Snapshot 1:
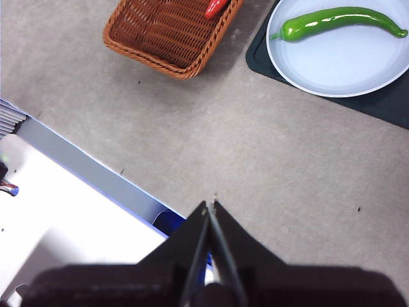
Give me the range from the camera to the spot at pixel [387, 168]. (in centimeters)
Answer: 36
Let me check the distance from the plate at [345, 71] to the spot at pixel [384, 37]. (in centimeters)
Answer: 7
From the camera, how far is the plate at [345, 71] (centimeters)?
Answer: 40
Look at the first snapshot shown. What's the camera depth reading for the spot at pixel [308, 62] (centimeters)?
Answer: 42
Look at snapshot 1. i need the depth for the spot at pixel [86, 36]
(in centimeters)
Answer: 56
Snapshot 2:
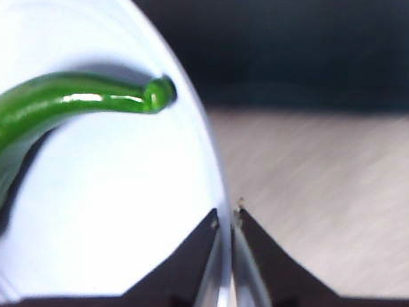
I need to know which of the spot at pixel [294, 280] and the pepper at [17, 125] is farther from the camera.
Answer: pepper at [17, 125]
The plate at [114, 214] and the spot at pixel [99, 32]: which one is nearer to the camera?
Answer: spot at pixel [99, 32]
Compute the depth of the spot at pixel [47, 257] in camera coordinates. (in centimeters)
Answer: 19
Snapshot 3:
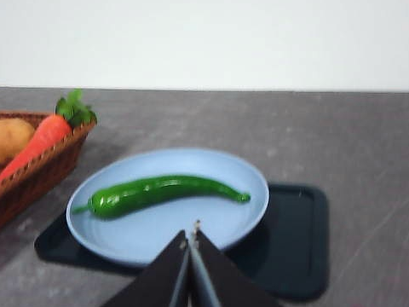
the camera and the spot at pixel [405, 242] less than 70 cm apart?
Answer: yes
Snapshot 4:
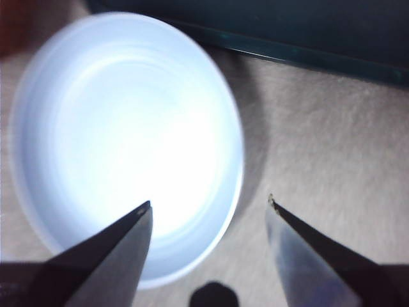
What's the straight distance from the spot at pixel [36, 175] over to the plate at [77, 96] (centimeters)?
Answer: 8
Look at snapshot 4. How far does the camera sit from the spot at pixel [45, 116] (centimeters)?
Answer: 26
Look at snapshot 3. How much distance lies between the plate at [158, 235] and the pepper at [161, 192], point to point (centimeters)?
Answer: 5
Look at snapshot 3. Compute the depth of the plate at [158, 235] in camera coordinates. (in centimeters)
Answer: 36
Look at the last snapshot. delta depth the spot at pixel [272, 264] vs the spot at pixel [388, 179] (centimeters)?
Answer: 3
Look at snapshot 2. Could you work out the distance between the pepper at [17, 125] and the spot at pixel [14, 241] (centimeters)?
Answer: 7
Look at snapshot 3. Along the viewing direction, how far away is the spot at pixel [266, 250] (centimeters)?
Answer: 34
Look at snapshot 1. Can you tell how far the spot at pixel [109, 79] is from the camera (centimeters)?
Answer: 52
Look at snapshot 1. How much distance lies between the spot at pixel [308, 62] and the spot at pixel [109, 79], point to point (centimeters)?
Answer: 34
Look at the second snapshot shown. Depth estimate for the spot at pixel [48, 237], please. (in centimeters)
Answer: 19
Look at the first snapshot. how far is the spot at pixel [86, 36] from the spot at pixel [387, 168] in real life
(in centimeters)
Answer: 56
